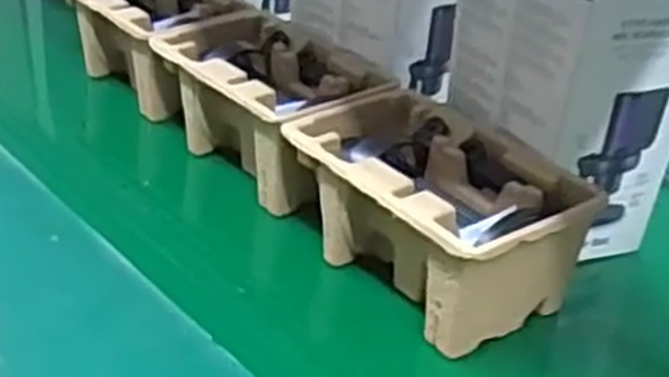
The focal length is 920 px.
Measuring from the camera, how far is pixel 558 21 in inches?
27.95

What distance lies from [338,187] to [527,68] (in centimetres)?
17.7

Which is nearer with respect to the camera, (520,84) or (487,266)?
(487,266)

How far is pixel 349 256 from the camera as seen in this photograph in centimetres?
77.4

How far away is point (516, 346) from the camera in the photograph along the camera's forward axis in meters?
0.74

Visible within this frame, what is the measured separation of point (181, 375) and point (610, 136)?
0.38 meters

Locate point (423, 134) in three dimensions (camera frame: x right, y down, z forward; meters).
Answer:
(0.072, -0.044, 0.784)

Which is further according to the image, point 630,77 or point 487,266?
point 630,77

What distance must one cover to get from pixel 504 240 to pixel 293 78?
0.33 meters

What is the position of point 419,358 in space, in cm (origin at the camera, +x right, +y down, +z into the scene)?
(6.4, 13.1, 71.9)

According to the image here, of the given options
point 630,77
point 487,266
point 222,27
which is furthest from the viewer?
point 222,27

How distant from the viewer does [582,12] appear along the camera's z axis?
696 millimetres

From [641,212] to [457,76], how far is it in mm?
193

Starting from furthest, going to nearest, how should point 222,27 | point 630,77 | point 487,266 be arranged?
1. point 222,27
2. point 630,77
3. point 487,266

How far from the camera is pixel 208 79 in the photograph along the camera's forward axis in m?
0.84

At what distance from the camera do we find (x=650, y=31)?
71.5 centimetres

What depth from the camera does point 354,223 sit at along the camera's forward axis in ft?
2.48

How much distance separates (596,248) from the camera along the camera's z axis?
816mm

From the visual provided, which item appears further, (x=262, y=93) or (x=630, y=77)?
(x=262, y=93)

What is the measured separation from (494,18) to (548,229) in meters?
0.20

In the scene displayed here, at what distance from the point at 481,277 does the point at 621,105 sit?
0.19 meters

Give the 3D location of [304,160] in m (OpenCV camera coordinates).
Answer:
(-0.026, -0.023, 0.767)

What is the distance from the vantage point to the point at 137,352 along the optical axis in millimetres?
665
